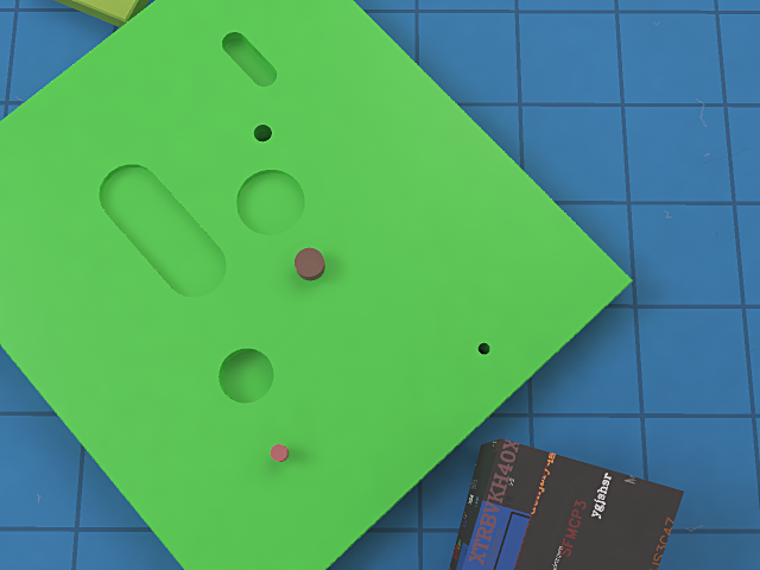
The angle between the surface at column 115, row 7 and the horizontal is 1 degree.
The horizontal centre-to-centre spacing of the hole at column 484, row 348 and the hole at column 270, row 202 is 99 millimeters.
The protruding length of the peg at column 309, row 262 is 7 millimeters.
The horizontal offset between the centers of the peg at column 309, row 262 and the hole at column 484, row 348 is 72 millimeters.
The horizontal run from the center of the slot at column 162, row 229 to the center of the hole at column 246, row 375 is 66 millimeters.
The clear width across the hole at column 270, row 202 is 27 millimeters.
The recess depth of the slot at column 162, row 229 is 3 millimeters.
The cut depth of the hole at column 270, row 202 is 3 millimeters.
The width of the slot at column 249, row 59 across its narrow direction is 10 millimeters.
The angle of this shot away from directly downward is 13 degrees.
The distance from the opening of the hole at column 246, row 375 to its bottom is 7 millimeters.
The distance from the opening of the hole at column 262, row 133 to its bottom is 13 millimeters.
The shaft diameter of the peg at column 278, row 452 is 6 millimeters.
